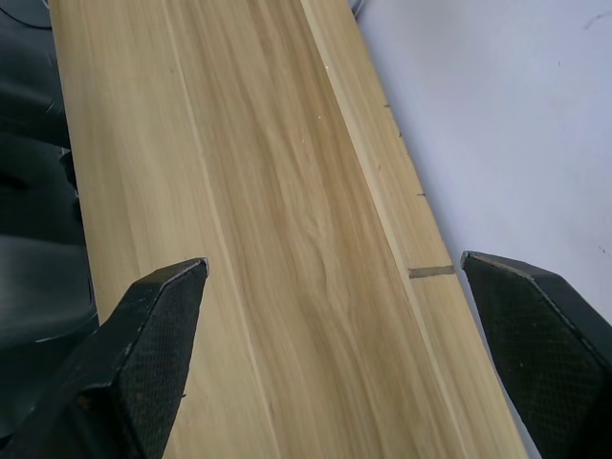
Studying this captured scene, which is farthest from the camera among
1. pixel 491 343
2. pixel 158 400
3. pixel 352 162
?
pixel 352 162

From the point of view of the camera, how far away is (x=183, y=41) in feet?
1.10

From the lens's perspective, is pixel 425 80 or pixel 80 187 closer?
pixel 80 187

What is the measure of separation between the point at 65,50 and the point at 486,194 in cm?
37.2

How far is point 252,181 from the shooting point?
12.27 inches

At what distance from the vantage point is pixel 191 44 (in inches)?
13.29

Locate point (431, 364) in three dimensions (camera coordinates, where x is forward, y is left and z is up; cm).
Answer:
(30.1, -10.2, -10.8)

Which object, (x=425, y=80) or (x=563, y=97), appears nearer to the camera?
(x=563, y=97)

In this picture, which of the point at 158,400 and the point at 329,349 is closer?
the point at 158,400

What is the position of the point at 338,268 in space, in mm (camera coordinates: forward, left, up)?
(306, -26, -31)

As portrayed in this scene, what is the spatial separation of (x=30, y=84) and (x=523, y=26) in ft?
1.57

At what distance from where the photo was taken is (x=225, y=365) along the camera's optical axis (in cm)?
26.6

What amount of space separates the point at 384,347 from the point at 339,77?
0.833 feet

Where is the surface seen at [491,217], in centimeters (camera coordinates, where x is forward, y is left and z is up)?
(33.3, -16.6, 1.2)

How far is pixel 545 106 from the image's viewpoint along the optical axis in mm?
260

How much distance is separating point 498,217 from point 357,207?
124 mm

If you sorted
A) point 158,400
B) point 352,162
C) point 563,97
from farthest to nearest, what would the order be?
point 352,162
point 563,97
point 158,400

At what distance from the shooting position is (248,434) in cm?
25.7

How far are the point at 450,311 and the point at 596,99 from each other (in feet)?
0.60

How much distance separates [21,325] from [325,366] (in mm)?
239

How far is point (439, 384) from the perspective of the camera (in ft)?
0.98

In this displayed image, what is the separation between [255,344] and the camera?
27.5cm

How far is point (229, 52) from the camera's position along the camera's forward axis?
1.136ft
